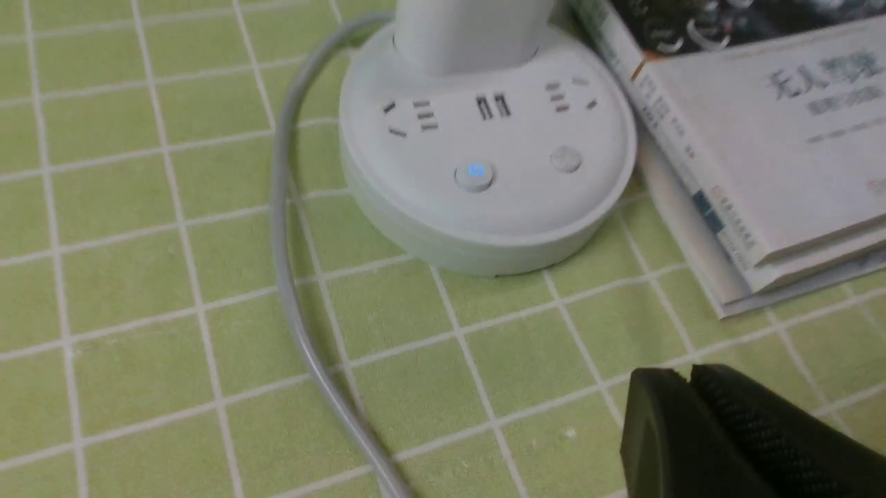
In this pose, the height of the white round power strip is 0.03 meters.
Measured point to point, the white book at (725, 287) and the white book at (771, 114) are 0.08 meters apart.
